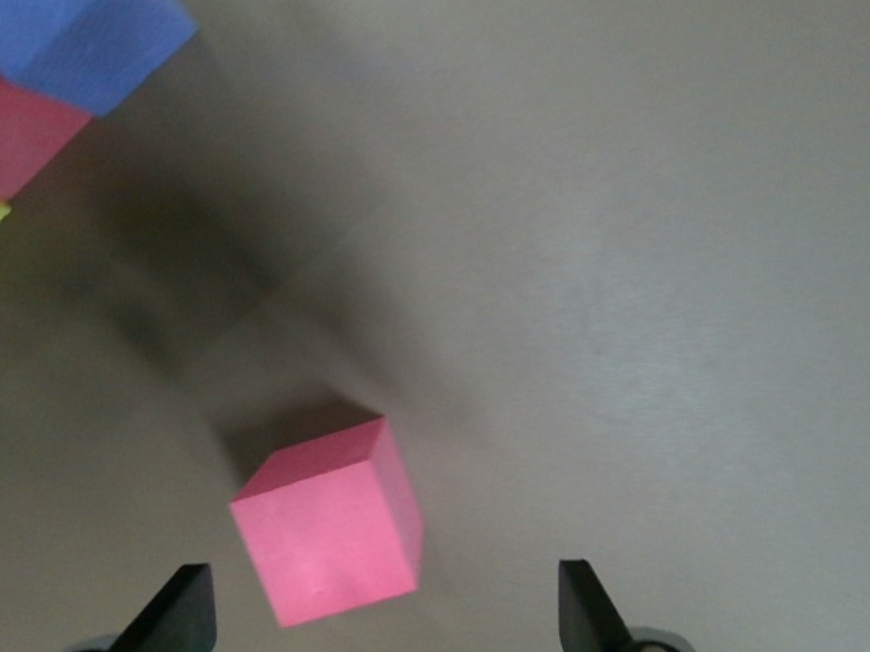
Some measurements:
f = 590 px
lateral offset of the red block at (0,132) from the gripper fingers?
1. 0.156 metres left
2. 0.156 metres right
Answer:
1. 0.156 metres left
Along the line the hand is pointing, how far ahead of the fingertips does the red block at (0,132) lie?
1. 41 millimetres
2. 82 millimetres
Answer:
2. 82 millimetres
